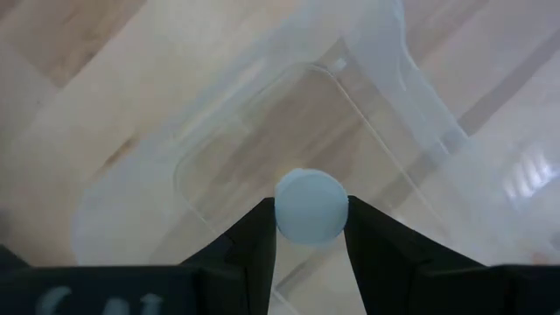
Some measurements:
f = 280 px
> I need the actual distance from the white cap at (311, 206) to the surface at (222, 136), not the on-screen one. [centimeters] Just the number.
9.2
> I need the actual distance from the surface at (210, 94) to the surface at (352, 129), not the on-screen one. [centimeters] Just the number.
8.9
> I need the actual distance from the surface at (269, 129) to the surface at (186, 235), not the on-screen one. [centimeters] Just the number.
8.7
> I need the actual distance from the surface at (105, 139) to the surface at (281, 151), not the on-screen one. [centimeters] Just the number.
10.5
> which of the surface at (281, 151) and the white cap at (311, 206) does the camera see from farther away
surface at (281, 151)
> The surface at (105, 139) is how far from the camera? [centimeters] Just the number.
16.7
